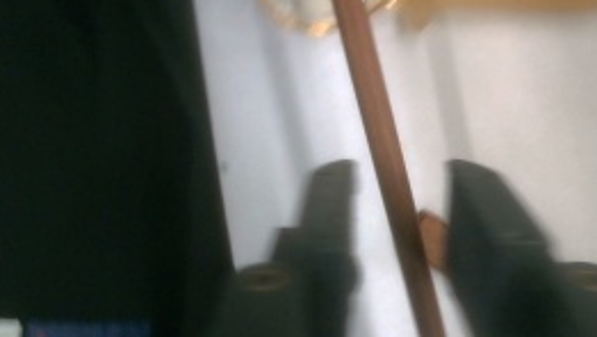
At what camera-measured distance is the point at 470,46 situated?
0.170 meters

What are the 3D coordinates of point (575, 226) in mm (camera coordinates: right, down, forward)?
(96, 20, 162)

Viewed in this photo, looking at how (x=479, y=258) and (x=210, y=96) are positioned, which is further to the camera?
(x=210, y=96)

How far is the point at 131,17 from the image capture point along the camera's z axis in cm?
19.0

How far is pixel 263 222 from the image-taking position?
171 millimetres

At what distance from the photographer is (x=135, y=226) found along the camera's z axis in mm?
186

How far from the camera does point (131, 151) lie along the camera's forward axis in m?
0.187

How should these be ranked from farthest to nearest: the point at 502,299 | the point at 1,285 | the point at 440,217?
the point at 1,285 → the point at 440,217 → the point at 502,299

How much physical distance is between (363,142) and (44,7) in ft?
0.422

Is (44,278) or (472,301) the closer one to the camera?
(472,301)

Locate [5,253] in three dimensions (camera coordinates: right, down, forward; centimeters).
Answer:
(-10.3, 3.0, 18.8)

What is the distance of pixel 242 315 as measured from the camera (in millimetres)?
64

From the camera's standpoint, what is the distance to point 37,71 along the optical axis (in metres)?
0.193

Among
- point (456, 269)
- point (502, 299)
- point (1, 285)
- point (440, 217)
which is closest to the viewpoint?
point (502, 299)

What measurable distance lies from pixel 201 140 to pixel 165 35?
41 millimetres

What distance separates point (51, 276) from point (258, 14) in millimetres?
120

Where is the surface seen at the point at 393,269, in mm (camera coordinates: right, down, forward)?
(32, 34, 166)

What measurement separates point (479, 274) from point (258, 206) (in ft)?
0.332

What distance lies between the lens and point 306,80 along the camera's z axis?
174 millimetres

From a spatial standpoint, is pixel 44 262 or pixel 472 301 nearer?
pixel 472 301

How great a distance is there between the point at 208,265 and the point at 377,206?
61mm

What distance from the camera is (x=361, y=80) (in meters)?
0.090

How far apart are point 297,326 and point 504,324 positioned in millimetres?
34
